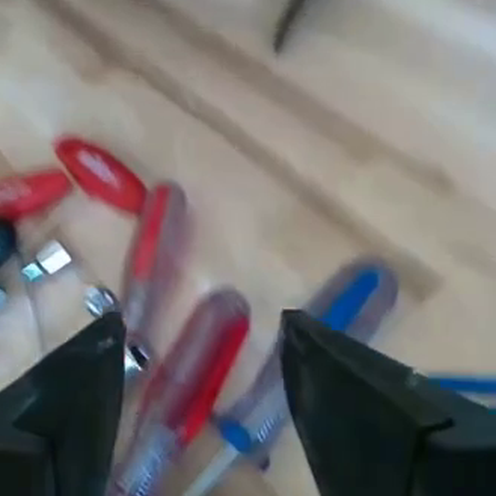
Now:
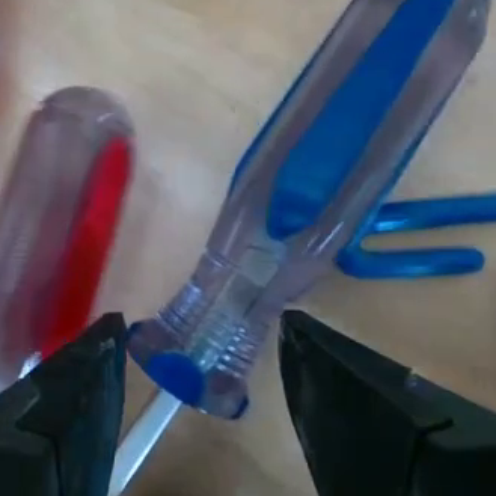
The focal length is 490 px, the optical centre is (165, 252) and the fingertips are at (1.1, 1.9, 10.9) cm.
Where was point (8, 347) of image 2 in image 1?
[171, 420]
